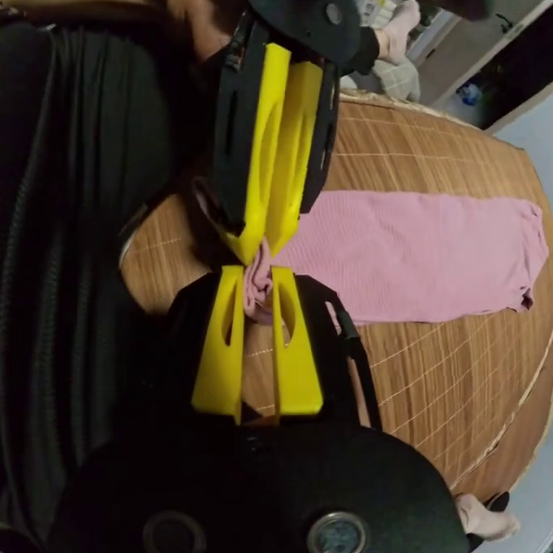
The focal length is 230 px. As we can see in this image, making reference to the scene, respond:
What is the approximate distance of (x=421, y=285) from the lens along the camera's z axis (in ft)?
1.06

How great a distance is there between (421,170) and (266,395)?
1.587ft

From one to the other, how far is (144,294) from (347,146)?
379 mm

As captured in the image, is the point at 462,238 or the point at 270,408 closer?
the point at 270,408

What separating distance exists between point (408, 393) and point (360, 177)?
0.36 m

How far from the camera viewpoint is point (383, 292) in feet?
1.00

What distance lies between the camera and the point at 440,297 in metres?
0.33

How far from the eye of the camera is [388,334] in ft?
1.02

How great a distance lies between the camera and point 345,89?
0.37m

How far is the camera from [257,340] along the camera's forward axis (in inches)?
10.74

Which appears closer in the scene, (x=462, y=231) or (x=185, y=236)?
(x=185, y=236)

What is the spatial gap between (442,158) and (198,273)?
1.865ft

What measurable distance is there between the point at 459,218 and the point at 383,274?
0.26 m

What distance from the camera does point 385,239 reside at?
1.032 feet

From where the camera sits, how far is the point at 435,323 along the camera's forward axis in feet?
1.11

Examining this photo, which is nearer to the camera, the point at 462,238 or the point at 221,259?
the point at 221,259

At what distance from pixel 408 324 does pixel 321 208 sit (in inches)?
8.85

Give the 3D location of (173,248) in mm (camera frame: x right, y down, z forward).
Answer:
(-129, -35, 266)

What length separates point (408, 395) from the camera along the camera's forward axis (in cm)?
30.9

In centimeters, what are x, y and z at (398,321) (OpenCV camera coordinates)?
(18.1, 6.5, 30.8)

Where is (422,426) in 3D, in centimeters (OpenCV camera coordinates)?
(27.1, 26.9, 31.0)
